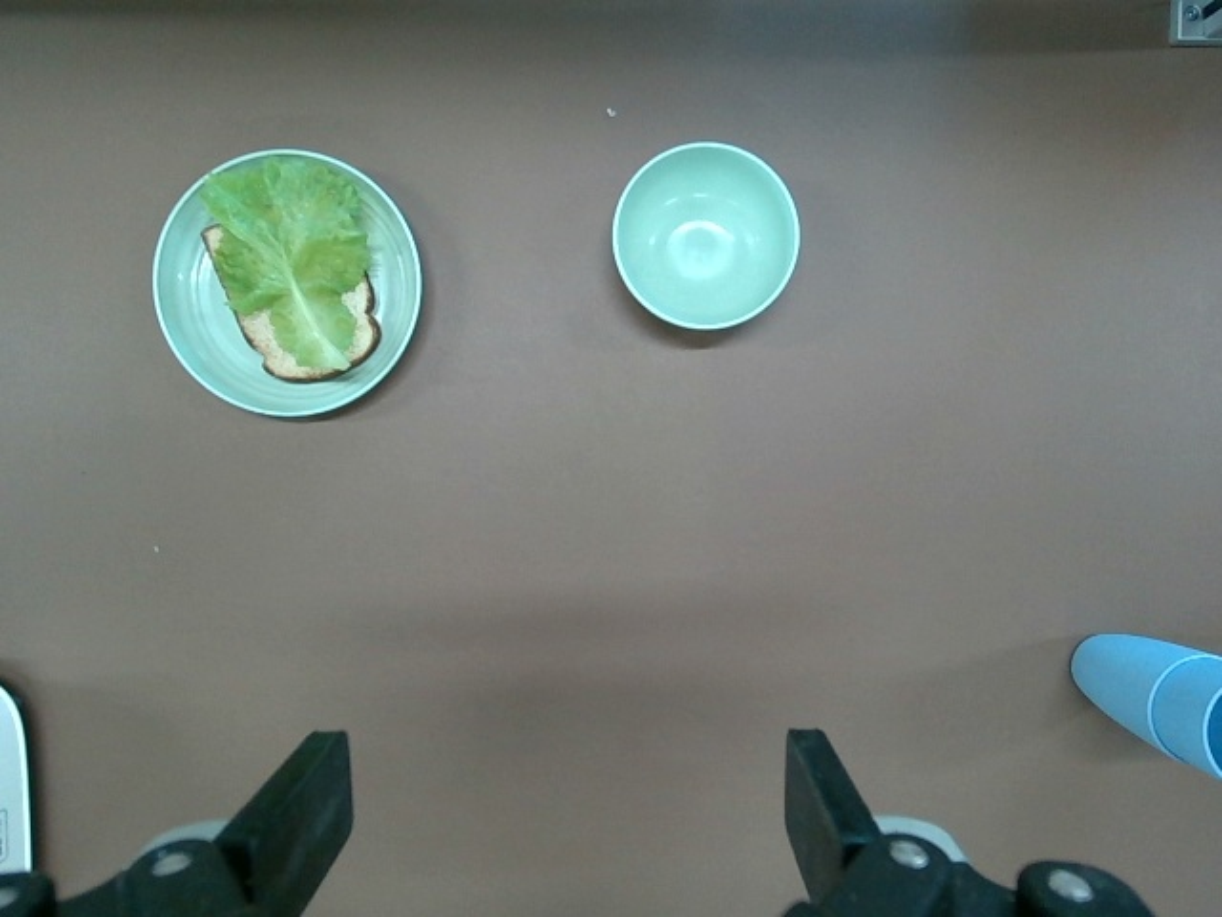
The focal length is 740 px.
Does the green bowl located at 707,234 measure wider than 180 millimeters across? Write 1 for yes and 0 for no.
0
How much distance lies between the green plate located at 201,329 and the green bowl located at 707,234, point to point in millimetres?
about 395 millimeters
